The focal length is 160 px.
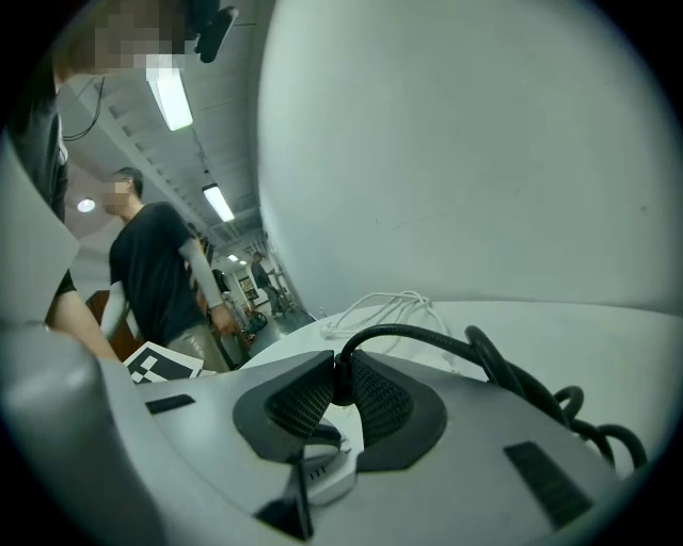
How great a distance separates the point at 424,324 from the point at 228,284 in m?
4.068

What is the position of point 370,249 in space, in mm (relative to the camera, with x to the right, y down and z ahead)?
(89, -71, 501)

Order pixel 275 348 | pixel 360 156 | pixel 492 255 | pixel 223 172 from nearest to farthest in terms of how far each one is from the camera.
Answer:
pixel 492 255 < pixel 360 156 < pixel 275 348 < pixel 223 172

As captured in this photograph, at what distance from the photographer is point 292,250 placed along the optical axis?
1.570m

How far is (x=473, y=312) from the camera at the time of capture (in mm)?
239

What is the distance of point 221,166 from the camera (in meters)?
1.572

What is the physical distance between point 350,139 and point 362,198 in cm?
16.5

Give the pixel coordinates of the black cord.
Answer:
(427, 337)

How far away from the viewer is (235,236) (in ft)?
10.652

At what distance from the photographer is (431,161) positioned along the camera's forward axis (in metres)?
0.230

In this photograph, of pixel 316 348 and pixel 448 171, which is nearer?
pixel 448 171

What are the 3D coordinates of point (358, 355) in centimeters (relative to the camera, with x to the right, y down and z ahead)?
(1.0, 5.3, 9.5)

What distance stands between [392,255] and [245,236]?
374.6 centimetres

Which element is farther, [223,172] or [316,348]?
[223,172]

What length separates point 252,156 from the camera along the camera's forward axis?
1515 mm

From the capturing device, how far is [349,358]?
3.91 inches

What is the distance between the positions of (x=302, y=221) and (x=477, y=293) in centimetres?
93.0

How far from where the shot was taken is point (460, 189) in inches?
8.41
